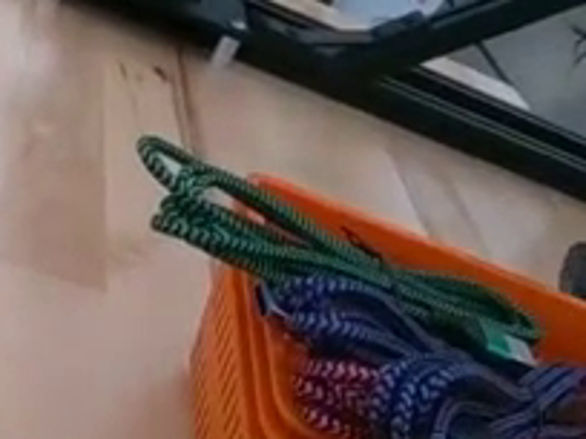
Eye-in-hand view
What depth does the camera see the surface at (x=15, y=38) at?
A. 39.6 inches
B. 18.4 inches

B

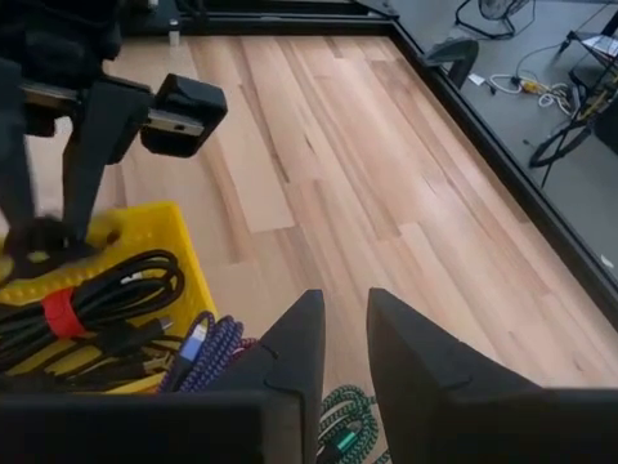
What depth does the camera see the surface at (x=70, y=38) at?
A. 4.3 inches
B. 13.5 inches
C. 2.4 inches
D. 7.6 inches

D

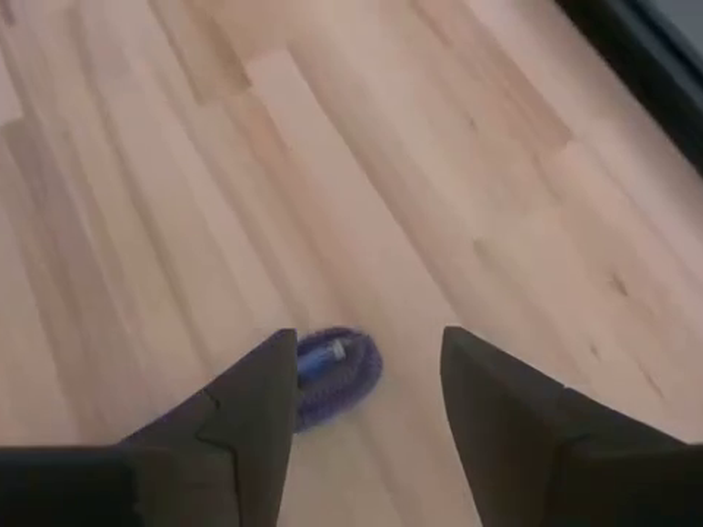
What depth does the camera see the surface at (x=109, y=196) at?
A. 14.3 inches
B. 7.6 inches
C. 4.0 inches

B

